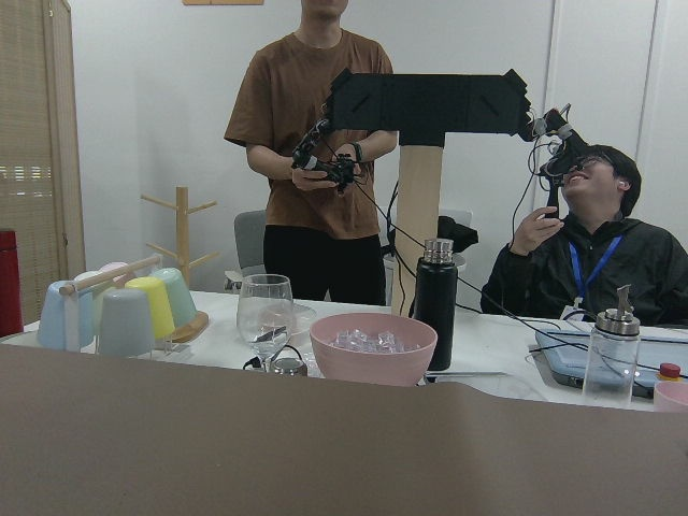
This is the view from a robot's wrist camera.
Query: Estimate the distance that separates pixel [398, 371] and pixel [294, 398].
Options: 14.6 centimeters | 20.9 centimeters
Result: 20.9 centimeters
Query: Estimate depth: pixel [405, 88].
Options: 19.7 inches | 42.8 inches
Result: 42.8 inches
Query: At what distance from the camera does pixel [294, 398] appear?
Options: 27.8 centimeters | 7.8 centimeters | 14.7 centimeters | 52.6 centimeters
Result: 52.6 centimeters
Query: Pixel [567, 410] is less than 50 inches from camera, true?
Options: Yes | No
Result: Yes
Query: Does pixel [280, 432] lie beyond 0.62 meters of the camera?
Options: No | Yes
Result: No
